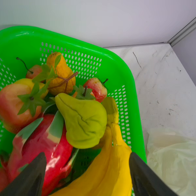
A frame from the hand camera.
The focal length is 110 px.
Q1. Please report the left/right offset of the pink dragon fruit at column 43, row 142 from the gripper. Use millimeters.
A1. Maybe 56 mm left.

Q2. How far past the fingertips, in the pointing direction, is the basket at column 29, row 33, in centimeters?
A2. Roughly 16.1 cm.

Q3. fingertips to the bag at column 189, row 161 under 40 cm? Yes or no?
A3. Yes

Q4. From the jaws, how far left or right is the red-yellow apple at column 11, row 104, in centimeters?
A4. Roughly 9.6 cm left for the red-yellow apple at column 11, row 104.

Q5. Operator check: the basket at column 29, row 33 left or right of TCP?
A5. From what I can see, left.

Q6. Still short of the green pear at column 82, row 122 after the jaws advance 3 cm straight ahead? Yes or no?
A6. Yes

